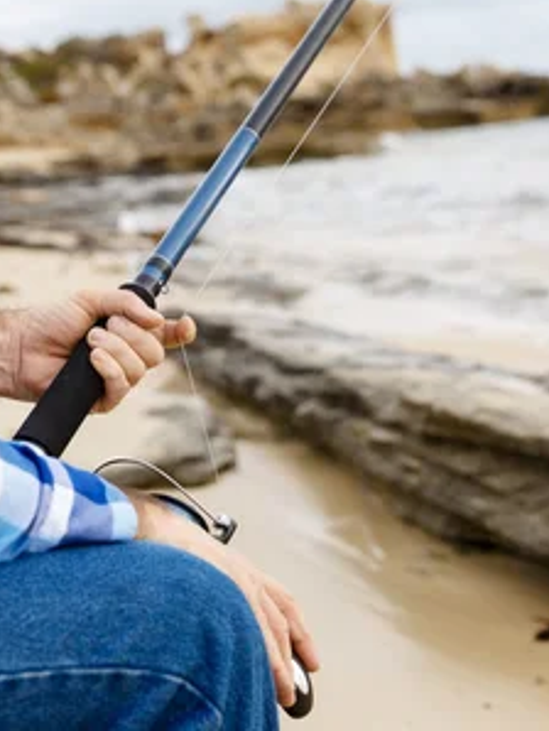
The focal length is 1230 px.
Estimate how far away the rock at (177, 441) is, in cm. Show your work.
Edges: (104, 470), (231, 470)
True size ~ 36.9 cm
Size in pixels = 231 - 104 = 127 px
Depth = focal length * true size / size in pixels = 1230 * 36.9 / 127 = 357.4 cm
